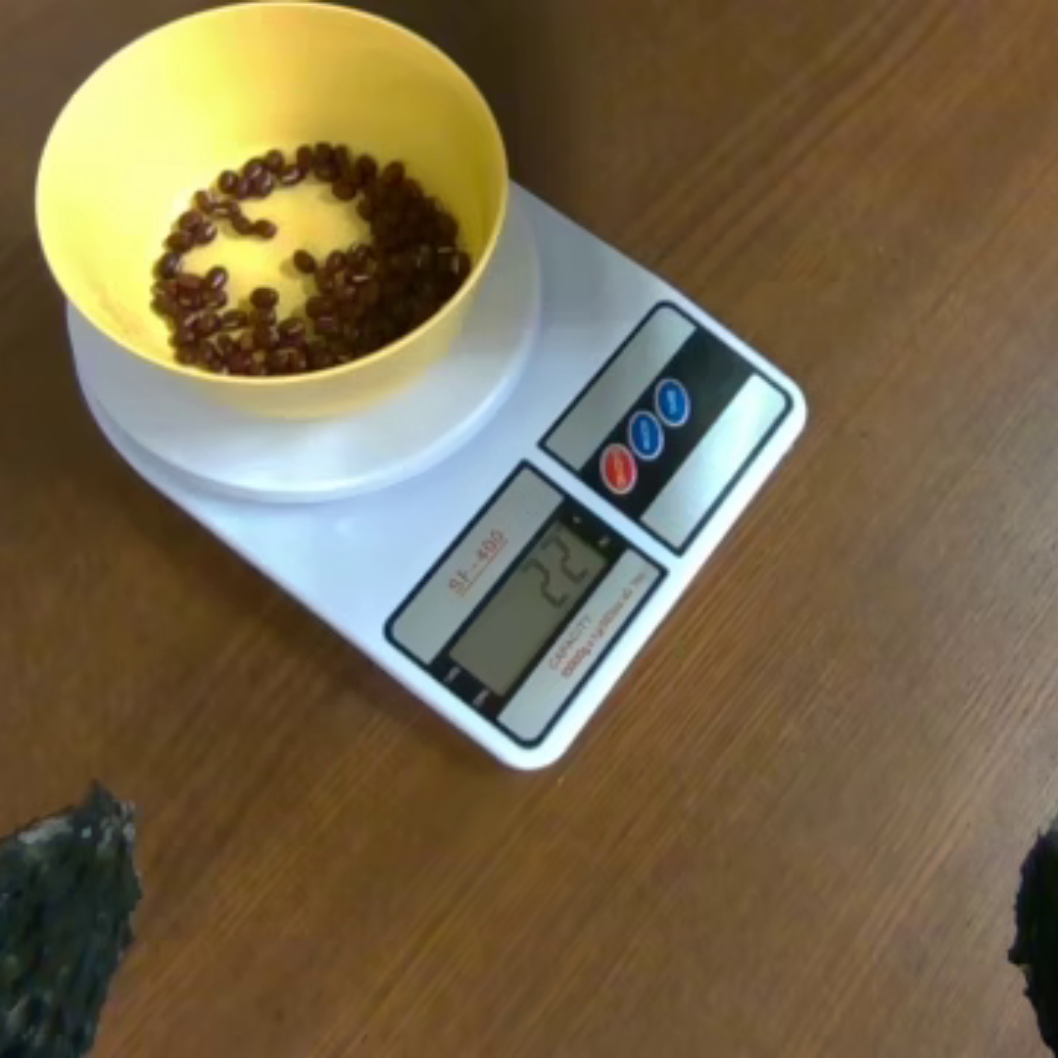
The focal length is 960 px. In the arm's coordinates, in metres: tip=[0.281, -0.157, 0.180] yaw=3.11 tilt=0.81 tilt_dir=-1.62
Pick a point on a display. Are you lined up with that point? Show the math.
Display: at (515, 627)
Spot straight below the gripper: (568, 880)
Offset right in the picture ~ -0.017 m
Offset up in the picture ~ 0.069 m
Picture right, in the arm's axes = (cos(yaw), sin(yaw)) = (cos(3.11), sin(3.11)) = (-1.000, 0.032)
Picture up, in the arm's axes = (-sin(yaw), cos(yaw)) = (-0.032, -1.000)
Move = offset right * picture right + offset up * picture up = -0.017 * (-1.000, 0.032) + 0.069 * (-0.032, -1.000) = (0.015, -0.070) m
Goal = tip + move = (0.281, -0.157) + (0.015, -0.070) = (0.296, -0.227) m
Distance to move = sqrt(0.015**2 + (-0.070)**2) = 0.072 m
Lined up (within 0.02 m)? 0.072 >= 0.02, so no
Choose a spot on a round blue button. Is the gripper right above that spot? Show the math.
Round blue button: at (645, 430)
Spot straight below the gripper: (568, 880)
Offset right in the picture ~ 0.021 m
Offset up in the picture ~ 0.134 m
Picture right, in the arm's axes = (cos(yaw), sin(yaw)) = (cos(3.11), sin(3.11)) = (-1.000, 0.032)
Picture up, in the arm's axes = (-sin(yaw), cos(yaw)) = (-0.032, -1.000)
Move = offset right * picture right + offset up * picture up = 0.021 * (-1.000, 0.032) + 0.134 * (-0.032, -1.000) = (-0.025, -0.133) m
Goal = tip + move = (0.281, -0.157) + (-0.025, -0.133) = (0.256, -0.290) m
Distance to move = sqrt((-0.025)**2 + (-0.133)**2) = 0.135 m
Lined up (within 0.02 m)? 0.135 >= 0.02, so no
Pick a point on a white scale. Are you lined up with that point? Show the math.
White scale: at (489, 518)
Spot straight below the gripper: (568, 880)
Offset right in the picture ~ -0.026 m
Offset up in the picture ~ 0.101 m
Picture right, in the arm's axes = (cos(yaw), sin(yaw)) = (cos(3.11), sin(3.11)) = (-1.000, 0.032)
Picture up, in the arm's axes = (-sin(yaw), cos(yaw)) = (-0.032, -1.000)
Move = offset right * picture right + offset up * picture up = -0.026 * (-1.000, 0.032) + 0.101 * (-0.032, -1.000) = (0.023, -0.102) m
Goal = tip + move = (0.281, -0.157) + (0.023, -0.102) = (0.304, -0.259) m
Distance to move = sqrt(0.023**2 + (-0.102)**2) = 0.105 m
Lined up (within 0.02 m)? 0.105 >= 0.02, so no
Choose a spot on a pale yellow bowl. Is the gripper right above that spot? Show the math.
Pale yellow bowl: at (254, 77)
Spot straight below the gripper: (568, 880)
Offset right in the picture ~ -0.098 m
Offset up in the picture ~ 0.219 m
Picture right, in the arm's axes = (cos(yaw), sin(yaw)) = (cos(3.11), sin(3.11)) = (-1.000, 0.032)
Picture up, in the arm's axes = (-sin(yaw), cos(yaw)) = (-0.032, -1.000)
Move = offset right * picture right + offset up * picture up = -0.098 * (-1.000, 0.032) + 0.219 * (-0.032, -1.000) = (0.091, -0.222) m
Goal = tip + move = (0.281, -0.157) + (0.091, -0.222) = (0.372, -0.379) m
Distance to move = sqrt(0.091**2 + (-0.222)**2) = 0.240 m
Lined up (within 0.02 m)? 0.240 >= 0.02, so no
